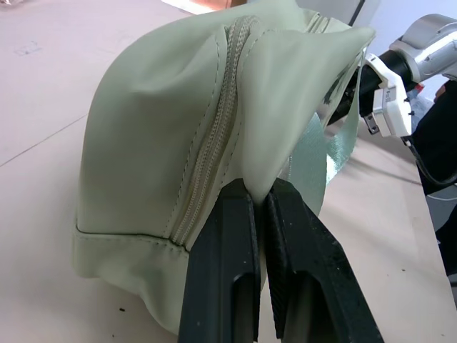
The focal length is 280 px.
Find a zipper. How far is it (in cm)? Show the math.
Pixel: (216, 138)
Edge pixels: (187, 237), (245, 16)
Span in pixels = sqrt((245 - 187)^2 + (237 - 16)^2) = 228 px
True span ≈ 8.9 cm
Depth = focal length * true span / span in pixels = 280 * 8.9 / 228 = 10.9 cm
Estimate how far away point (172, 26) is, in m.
0.110
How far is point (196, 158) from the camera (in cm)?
10.9
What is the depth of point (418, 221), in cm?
30.3
